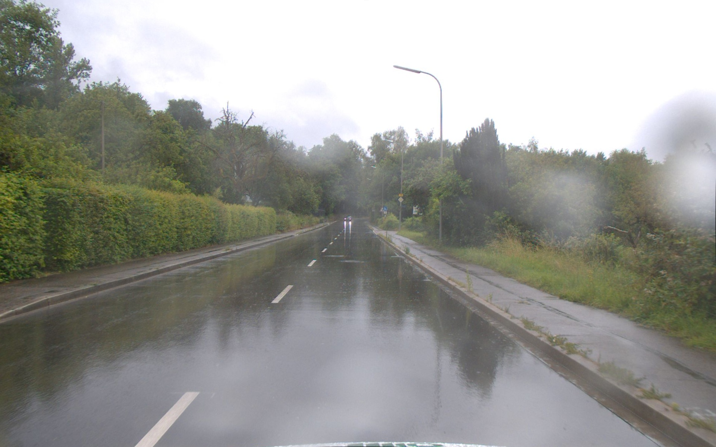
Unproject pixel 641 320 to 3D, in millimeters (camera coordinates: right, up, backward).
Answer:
(4030, -1400, -8753)

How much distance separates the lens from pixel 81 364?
1519 cm

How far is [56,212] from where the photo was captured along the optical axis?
14.5 m

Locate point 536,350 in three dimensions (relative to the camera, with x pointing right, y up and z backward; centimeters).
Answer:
(209, -152, -733)

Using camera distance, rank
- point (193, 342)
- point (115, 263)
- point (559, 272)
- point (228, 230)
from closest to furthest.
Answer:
point (193, 342) < point (559, 272) < point (115, 263) < point (228, 230)

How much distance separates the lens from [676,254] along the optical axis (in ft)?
32.1

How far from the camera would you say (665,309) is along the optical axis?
28.8 feet

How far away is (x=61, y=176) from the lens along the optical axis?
16.0m

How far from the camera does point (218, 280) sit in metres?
30.4

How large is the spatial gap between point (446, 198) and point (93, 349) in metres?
15.4

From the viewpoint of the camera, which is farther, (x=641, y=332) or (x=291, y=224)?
(x=291, y=224)

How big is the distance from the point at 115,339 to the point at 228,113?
147ft

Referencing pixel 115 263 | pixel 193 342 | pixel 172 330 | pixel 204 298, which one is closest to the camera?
pixel 193 342

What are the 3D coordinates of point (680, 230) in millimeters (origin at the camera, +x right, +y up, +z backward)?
(5185, -166, -9866)

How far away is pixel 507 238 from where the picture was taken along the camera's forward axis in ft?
76.1

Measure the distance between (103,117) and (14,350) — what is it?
46819 mm

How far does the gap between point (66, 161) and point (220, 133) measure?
4446 cm

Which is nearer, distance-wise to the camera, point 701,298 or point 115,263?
point 701,298

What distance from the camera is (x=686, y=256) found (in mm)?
9149

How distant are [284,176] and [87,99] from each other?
22.2 meters

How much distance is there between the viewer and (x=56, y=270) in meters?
14.6

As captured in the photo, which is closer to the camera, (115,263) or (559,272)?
(559,272)

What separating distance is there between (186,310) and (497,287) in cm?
1590
